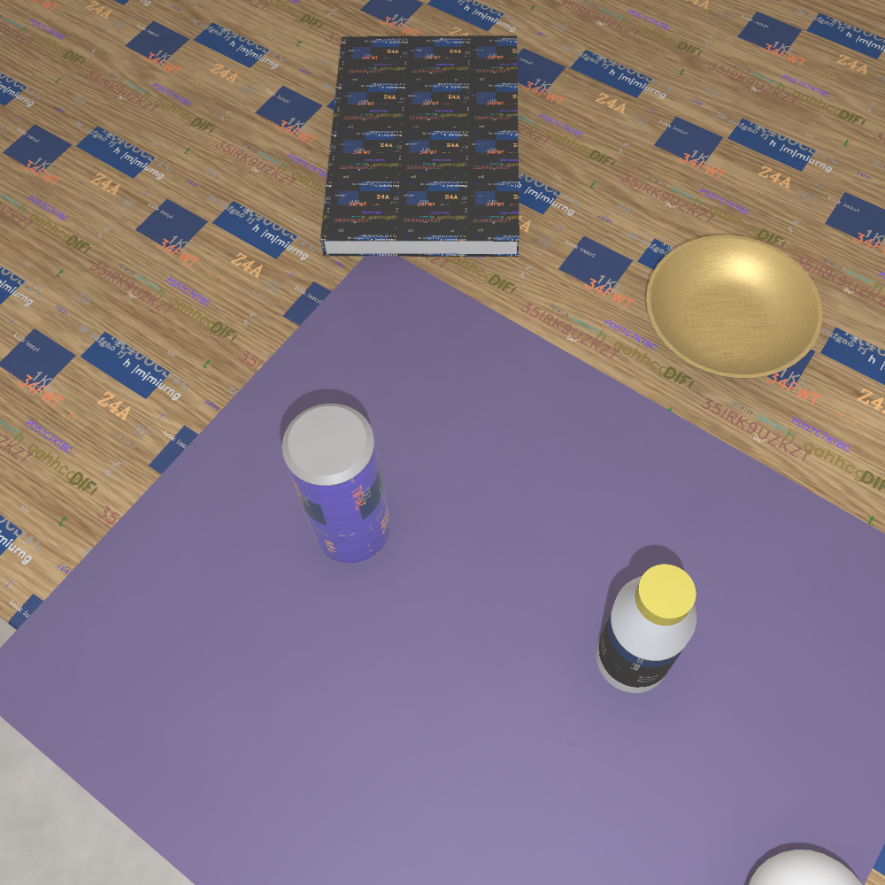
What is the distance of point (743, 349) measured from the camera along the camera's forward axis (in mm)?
741

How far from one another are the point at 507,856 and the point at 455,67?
0.633m

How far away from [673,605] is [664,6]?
63.6 centimetres

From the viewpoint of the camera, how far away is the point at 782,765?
1.991 feet

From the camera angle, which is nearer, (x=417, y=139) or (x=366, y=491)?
(x=366, y=491)

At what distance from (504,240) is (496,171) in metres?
0.071

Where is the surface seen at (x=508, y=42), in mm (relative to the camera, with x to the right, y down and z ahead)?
(58, -353, 874)

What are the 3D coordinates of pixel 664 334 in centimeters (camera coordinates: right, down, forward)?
(16.3, -8.0, 73.1)

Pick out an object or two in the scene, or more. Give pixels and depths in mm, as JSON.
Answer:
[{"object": "book", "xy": [424, 149], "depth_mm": 819}, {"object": "bowl", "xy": [734, 306], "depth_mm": 758}]

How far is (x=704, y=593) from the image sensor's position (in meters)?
0.658

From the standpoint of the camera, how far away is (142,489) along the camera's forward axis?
2.314 feet

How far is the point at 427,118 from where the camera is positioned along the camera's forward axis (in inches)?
32.88

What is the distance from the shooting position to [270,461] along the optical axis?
2.337 feet

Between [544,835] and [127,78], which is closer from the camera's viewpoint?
[544,835]

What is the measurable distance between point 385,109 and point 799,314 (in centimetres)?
38.0

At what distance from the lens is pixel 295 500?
69.8cm

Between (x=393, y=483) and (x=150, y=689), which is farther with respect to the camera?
(x=393, y=483)

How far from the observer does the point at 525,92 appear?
0.873m
